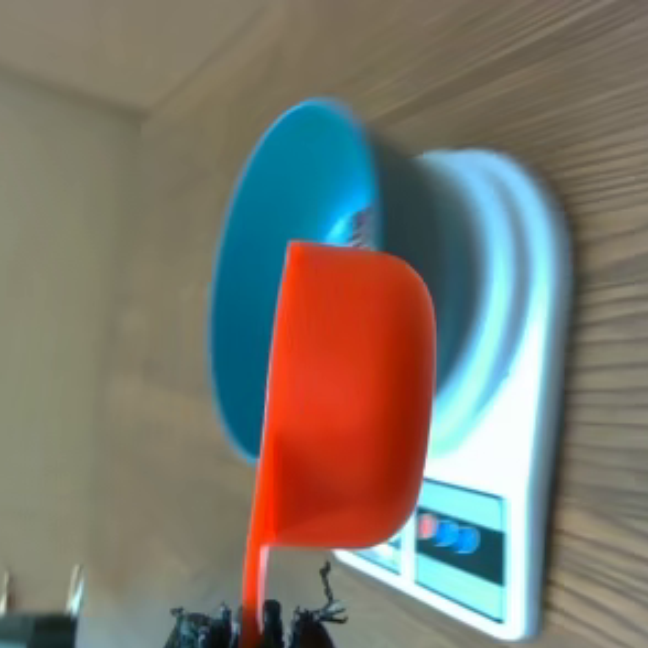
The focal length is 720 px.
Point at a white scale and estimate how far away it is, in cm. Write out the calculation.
Location: (461, 558)
Edge pixels: (434, 606), (522, 168)
Size in pixels = √((522 − 434)² + (606 − 168)²) = 447 px
Actual size ≈ 20.6 cm
Depth = focal length × actual size / size in pixels = 720 × 20.6 / 447 = 33.2 cm
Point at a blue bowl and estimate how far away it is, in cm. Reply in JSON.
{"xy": [329, 186], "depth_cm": 37.8}
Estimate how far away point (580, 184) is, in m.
0.31
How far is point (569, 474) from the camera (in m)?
0.30
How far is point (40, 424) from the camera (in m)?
1.05
